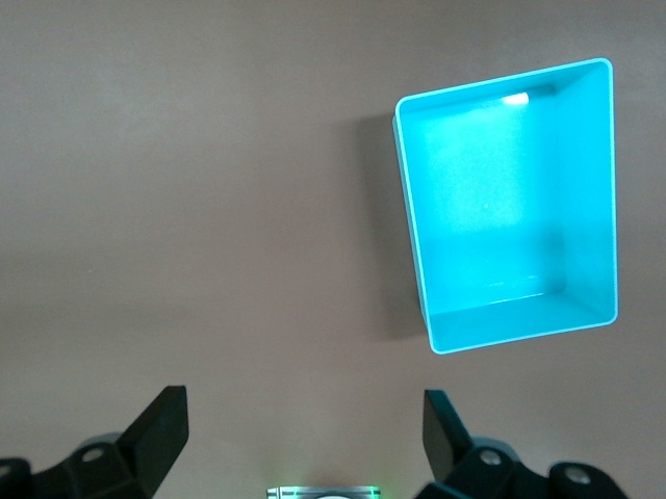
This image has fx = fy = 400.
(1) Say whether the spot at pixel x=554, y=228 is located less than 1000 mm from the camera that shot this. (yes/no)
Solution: Yes
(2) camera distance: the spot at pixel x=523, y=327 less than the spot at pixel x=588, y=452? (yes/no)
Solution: Yes
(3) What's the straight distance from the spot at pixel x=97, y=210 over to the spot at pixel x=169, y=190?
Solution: 112 mm
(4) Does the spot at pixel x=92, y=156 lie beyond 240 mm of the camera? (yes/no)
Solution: Yes
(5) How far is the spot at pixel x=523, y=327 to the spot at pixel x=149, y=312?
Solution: 540 mm
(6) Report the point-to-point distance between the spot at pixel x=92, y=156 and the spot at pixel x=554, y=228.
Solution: 668 mm
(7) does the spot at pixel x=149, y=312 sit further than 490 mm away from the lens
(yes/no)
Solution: Yes
